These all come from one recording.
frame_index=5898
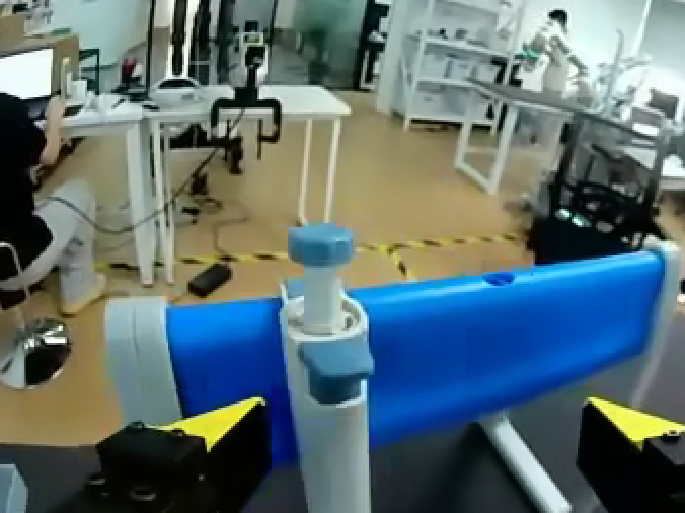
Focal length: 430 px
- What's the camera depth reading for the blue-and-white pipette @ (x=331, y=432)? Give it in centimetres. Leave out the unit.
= 12.2
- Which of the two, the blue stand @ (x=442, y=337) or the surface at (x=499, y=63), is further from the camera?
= surface at (x=499, y=63)
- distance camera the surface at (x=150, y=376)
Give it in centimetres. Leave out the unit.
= 12.3
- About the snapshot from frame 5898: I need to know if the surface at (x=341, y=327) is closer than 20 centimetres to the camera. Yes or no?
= Yes
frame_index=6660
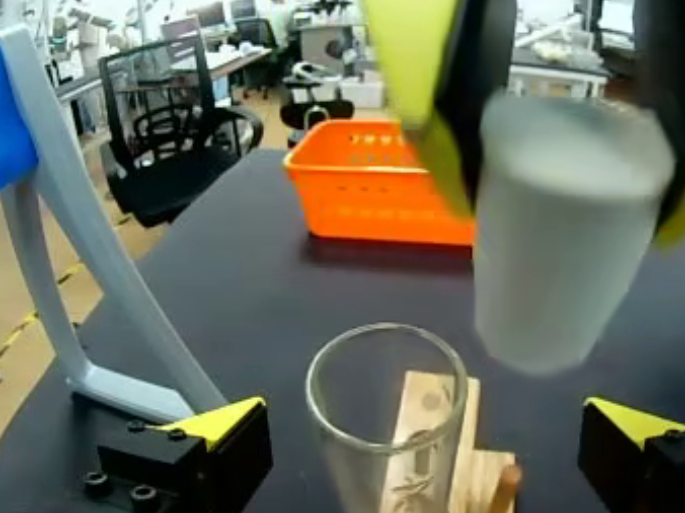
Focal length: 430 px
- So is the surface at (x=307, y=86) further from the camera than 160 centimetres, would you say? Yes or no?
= Yes
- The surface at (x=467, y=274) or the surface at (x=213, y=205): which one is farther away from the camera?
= surface at (x=213, y=205)
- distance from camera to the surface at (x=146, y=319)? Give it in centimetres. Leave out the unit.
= 22.1
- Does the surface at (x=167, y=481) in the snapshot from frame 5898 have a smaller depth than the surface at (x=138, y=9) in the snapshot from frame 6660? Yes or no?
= Yes
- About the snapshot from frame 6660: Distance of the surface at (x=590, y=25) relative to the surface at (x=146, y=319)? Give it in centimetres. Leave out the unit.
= 512.3
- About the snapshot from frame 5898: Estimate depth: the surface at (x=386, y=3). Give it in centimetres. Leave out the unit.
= 496.0
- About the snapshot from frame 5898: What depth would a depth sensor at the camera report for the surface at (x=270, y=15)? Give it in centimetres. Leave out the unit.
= 484.3
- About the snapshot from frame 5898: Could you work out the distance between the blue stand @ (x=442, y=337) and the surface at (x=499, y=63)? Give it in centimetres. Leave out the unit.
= 505.1
